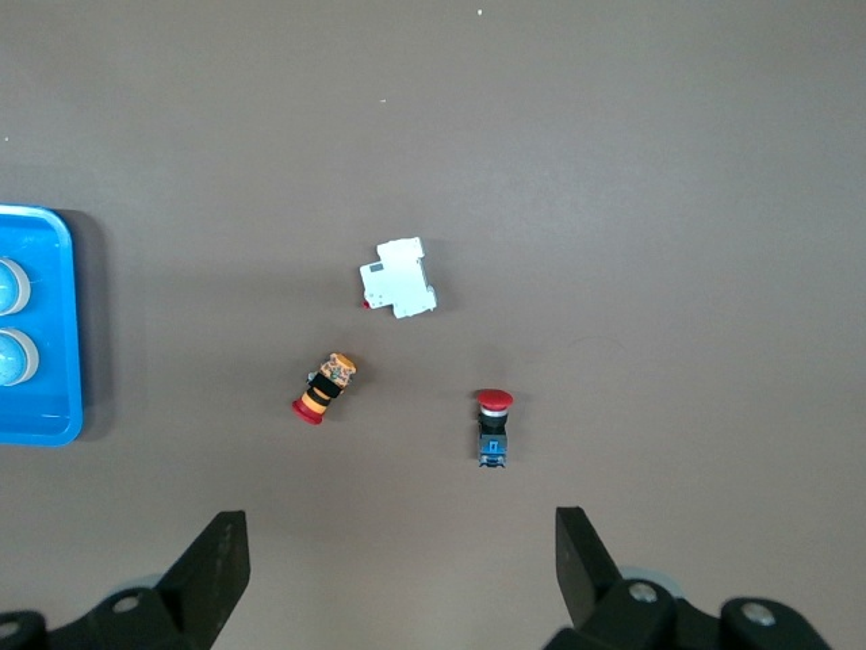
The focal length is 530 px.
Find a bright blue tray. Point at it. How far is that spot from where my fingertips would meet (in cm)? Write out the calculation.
Where the fingertips would meet: at (401, 517), depth ≈ 16.4 cm
Bright blue tray: at (41, 409), depth ≈ 60.2 cm
Ahead = object depth - fingertip depth = 60.2 - 16.4 = 43.8 cm
Right of the fingertips ≈ -44.8 cm
Down from the fingertips ≈ 3.6 cm
Total distance = √(ahead² + right² + down²) = √(43.8² + (-44.8)² + 3.6²) = 62.8 cm
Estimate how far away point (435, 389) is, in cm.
58.3
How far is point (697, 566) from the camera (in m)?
0.610
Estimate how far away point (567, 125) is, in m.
0.530
